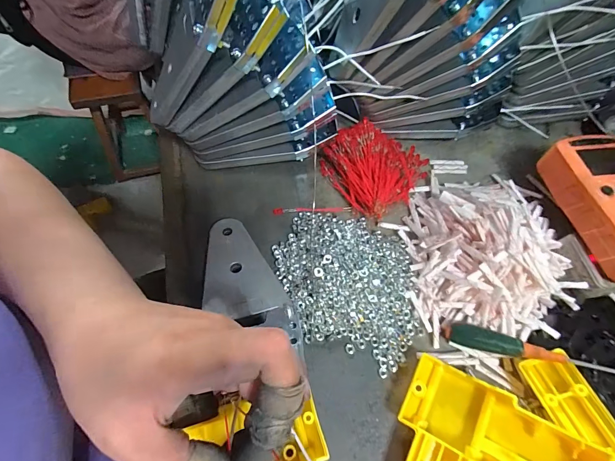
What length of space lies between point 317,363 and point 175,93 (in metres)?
0.231

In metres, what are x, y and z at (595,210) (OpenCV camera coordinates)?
(0.225, -0.015, 0.251)

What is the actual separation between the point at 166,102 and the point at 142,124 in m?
1.306

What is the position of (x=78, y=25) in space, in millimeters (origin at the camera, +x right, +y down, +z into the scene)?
(-507, -455, 713)

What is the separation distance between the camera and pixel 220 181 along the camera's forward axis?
32.4 centimetres

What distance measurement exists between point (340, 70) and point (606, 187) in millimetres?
228

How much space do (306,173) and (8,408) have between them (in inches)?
10.50

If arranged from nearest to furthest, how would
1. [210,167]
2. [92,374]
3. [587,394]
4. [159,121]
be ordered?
[92,374] → [587,394] → [159,121] → [210,167]

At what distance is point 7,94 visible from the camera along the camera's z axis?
142.7cm

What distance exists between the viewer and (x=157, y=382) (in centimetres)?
13.4

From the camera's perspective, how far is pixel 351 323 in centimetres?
25.3

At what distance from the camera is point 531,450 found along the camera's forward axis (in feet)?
0.663

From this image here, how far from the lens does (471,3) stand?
0.215m

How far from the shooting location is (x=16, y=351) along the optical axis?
7.08 inches

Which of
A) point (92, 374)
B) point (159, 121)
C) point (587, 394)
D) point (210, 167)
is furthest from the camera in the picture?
point (210, 167)

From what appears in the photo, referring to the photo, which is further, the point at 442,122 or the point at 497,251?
the point at 442,122

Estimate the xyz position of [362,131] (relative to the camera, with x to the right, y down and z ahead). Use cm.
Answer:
(5.2, -9.4, 30.5)

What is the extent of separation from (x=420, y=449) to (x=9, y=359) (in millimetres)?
247

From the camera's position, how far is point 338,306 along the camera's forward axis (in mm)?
253

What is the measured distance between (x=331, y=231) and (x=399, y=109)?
0.138 metres

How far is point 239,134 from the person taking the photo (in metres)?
0.287

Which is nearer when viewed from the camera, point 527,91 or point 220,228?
point 220,228

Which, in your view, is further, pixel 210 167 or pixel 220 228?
pixel 210 167
